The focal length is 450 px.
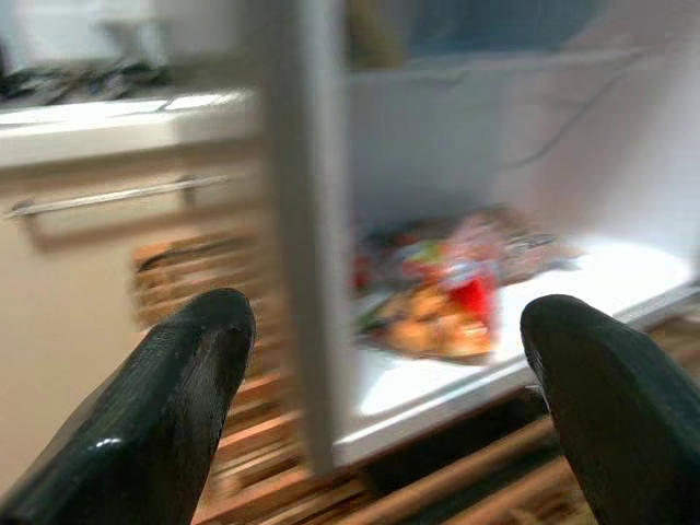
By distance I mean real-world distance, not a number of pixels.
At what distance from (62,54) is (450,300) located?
932 millimetres

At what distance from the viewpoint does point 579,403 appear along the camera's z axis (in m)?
0.079

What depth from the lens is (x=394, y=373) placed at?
340 millimetres

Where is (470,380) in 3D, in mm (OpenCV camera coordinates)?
(90, 89, 344)

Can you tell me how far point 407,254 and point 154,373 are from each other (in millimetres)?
336

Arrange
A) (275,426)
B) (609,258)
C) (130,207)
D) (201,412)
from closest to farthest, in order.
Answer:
1. (201,412)
2. (275,426)
3. (609,258)
4. (130,207)

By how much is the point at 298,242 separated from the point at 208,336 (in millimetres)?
156

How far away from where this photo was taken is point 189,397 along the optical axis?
0.067m

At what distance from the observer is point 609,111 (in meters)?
0.449

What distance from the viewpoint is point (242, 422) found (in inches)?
13.80

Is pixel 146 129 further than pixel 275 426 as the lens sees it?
Yes

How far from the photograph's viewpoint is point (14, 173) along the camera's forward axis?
1.774 ft

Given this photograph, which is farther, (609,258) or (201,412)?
(609,258)

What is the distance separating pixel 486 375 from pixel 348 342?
134mm

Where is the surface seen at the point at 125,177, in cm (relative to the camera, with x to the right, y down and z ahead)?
(-31.0, -11.7, 59.9)

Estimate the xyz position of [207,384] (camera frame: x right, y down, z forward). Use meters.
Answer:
(-0.025, 0.020, 0.074)

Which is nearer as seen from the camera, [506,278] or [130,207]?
[506,278]

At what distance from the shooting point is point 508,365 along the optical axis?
1.166 feet

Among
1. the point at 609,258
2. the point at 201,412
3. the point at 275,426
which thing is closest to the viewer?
the point at 201,412

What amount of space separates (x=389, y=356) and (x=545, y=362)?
0.266 m

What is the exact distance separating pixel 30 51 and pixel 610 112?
1.053m

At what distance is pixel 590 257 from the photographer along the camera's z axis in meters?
0.479

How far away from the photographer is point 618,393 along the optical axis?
68mm
